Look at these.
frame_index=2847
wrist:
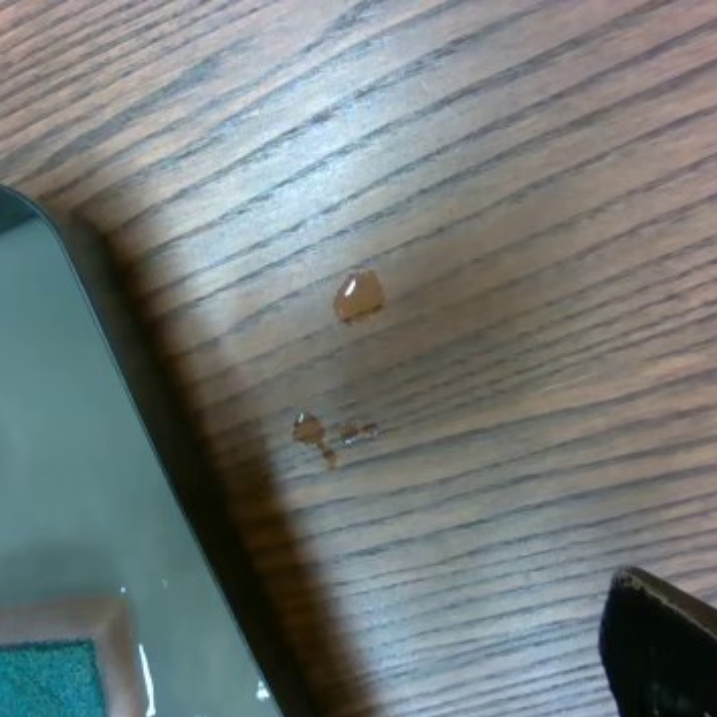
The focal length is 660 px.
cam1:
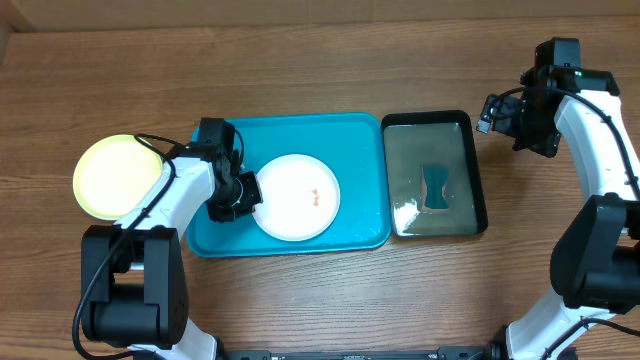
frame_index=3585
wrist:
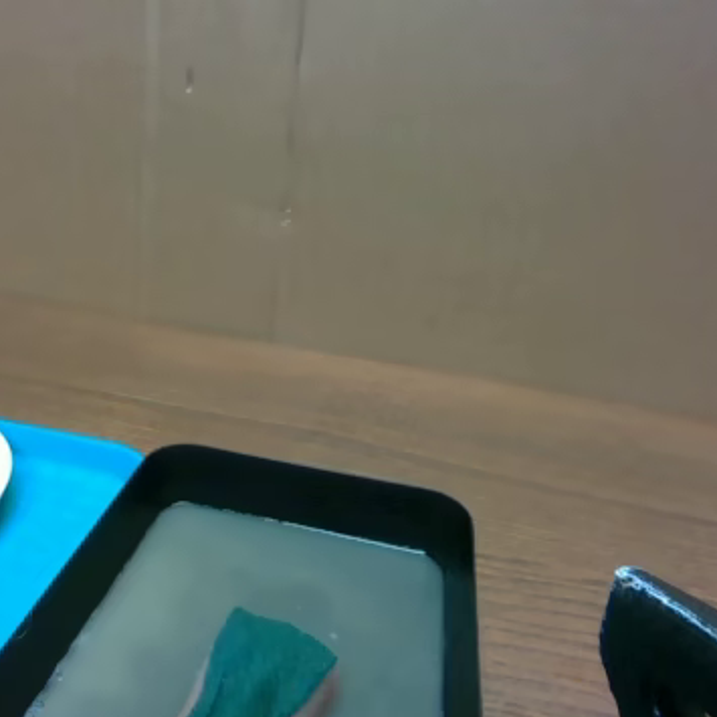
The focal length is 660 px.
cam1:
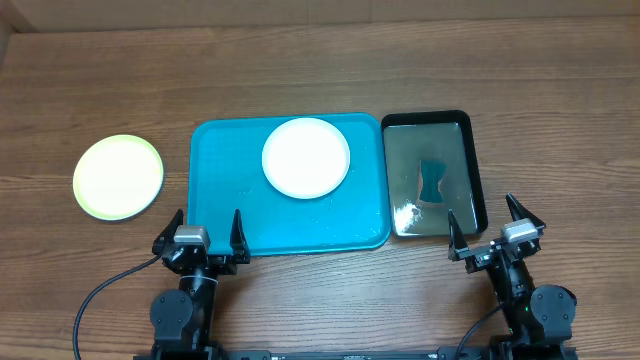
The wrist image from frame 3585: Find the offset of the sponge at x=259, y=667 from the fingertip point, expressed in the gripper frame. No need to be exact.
1cm to the left, 18cm down, 14cm forward

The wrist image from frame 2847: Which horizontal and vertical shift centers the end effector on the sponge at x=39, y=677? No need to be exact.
7cm to the left, 9cm down

